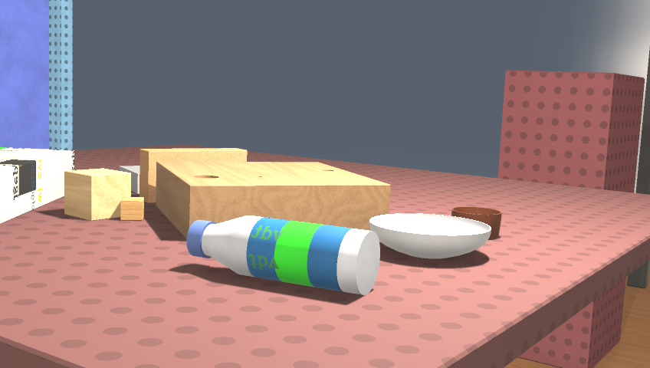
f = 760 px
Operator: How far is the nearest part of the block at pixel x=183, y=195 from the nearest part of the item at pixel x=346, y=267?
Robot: roughly 3.5 inches
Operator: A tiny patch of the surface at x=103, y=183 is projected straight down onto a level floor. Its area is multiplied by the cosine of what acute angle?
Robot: roughly 90°
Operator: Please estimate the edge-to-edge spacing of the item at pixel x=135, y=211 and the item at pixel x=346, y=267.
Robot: roughly 8.0 inches
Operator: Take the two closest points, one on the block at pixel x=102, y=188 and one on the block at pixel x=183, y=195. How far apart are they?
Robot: roughly 1.5 inches
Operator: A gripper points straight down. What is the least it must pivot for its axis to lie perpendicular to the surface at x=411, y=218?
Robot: roughly 79°
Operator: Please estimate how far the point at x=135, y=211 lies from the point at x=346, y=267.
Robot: roughly 13.8 inches
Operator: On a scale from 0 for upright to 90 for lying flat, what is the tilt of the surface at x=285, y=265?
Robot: roughly 13°
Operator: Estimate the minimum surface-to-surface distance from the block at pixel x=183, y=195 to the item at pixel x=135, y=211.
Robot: roughly 1.0 inches
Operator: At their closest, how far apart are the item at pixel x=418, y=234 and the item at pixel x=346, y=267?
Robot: roughly 3.4 inches
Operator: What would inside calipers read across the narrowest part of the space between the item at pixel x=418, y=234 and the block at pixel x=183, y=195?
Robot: roughly 1.2 inches
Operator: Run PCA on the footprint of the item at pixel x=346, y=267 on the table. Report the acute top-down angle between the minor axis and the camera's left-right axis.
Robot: roughly 65°
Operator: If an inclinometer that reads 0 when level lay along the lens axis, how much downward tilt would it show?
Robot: roughly 7°
